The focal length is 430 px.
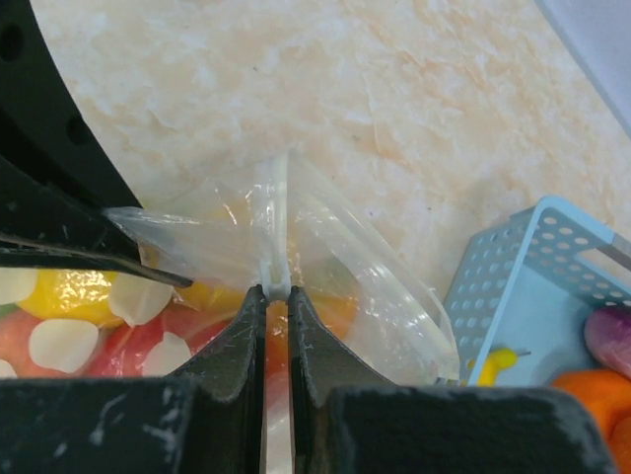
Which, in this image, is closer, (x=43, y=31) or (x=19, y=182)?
(x=19, y=182)

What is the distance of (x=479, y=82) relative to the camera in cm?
41.2

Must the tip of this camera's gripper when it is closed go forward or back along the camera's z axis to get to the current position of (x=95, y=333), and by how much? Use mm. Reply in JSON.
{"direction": "forward", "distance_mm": 22}

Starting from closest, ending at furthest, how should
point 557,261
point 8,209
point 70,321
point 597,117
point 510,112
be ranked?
point 8,209
point 70,321
point 557,261
point 510,112
point 597,117

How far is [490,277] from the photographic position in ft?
1.01

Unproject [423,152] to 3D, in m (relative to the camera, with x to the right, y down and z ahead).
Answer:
(0.094, -0.074, 0.380)

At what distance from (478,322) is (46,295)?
25.5 centimetres

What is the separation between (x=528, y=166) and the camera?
41.0cm

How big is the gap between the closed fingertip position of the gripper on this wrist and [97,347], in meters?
0.09

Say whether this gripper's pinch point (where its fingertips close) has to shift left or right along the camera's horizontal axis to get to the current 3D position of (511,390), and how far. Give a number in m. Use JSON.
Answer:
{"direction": "right", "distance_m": 0.027}

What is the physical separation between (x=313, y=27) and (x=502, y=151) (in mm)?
207

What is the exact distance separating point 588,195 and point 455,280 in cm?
18.1

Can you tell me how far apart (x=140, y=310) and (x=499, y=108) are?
37.6 cm

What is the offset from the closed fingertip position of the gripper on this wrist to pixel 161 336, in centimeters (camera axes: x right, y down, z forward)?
(-5.3, 2.0, 2.6)

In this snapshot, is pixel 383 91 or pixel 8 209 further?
pixel 383 91

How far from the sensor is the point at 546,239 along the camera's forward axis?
1.106 ft

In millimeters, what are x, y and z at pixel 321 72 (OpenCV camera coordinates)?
(5, -140, 366)

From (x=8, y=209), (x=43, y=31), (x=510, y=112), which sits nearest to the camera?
(x=8, y=209)

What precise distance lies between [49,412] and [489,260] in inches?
13.02

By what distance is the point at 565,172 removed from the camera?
422 millimetres

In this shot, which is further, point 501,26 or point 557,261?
point 501,26

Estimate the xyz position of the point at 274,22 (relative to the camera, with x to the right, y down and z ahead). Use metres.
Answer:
(-0.035, -0.183, 0.362)

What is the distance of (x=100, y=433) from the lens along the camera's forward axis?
3.0 centimetres

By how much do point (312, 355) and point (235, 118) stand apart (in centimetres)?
28.3

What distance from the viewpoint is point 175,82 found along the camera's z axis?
328mm

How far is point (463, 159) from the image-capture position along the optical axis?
15.39 inches

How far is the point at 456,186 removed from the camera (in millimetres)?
384
